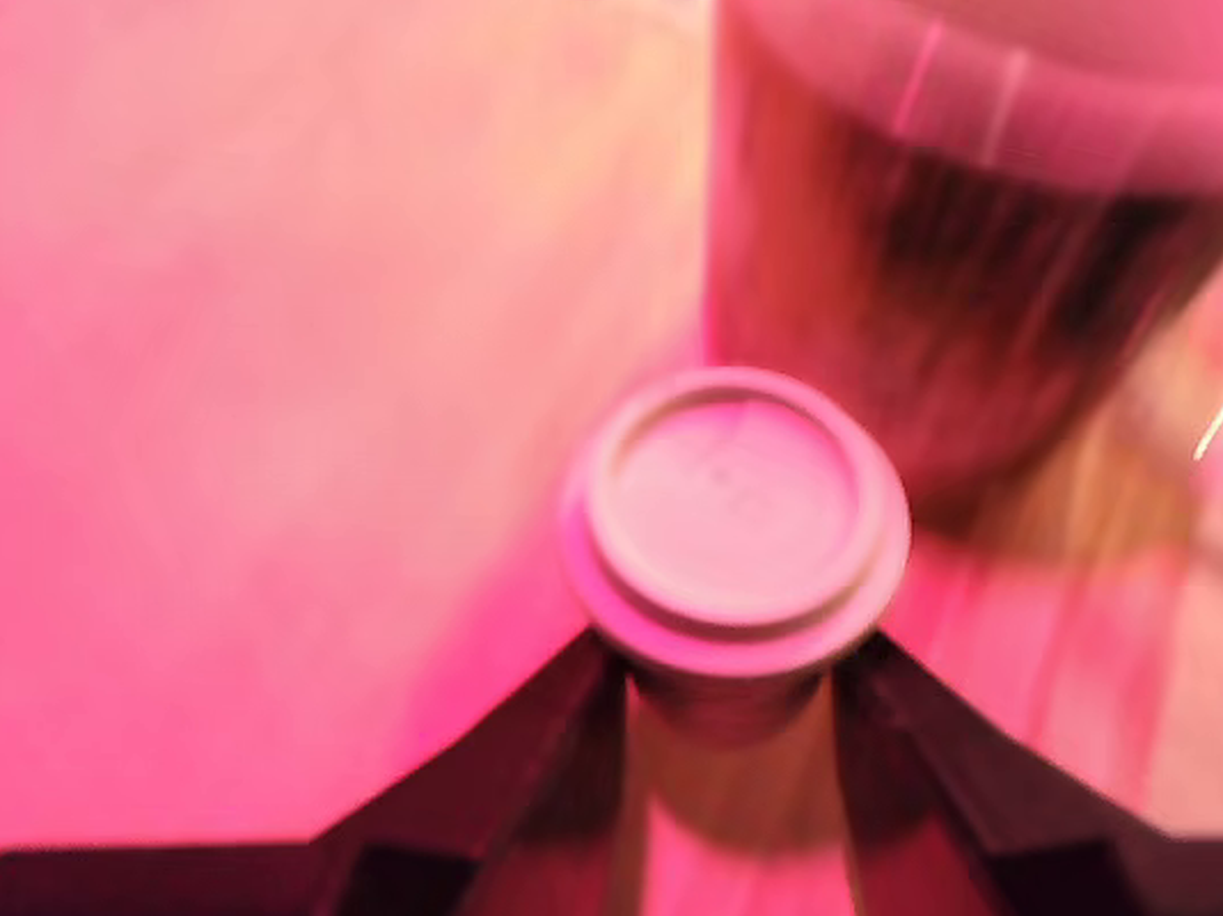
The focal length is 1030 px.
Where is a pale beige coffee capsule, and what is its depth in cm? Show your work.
Location: (734, 511)
Edge pixels: (604, 427), (849, 651)
Size in pixels = √((849 − 604)² + (651 − 427)²) = 332 px
Actual size ≈ 3.1 cm
Distance = focal length × actual size / size in pixels = 1030 × 3.1 / 332 = 9.6 cm
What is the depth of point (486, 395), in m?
0.176
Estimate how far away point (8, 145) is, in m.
0.196
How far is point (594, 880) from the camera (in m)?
0.105
